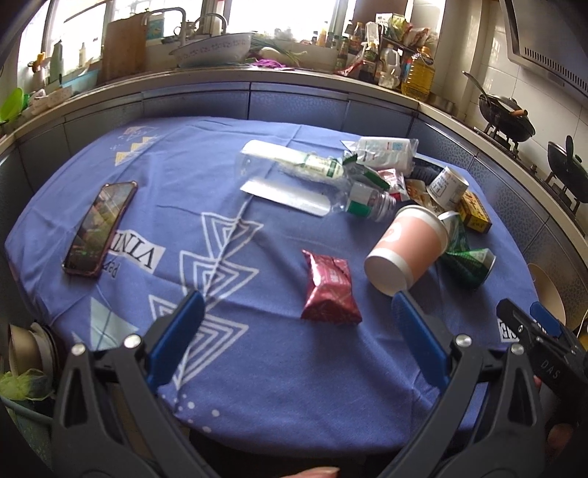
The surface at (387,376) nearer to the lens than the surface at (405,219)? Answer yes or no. Yes.
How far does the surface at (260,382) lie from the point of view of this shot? ~6 inches.
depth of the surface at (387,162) ~13 inches.
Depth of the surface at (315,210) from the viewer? ~12 inches.
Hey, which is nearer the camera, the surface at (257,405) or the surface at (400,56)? The surface at (257,405).
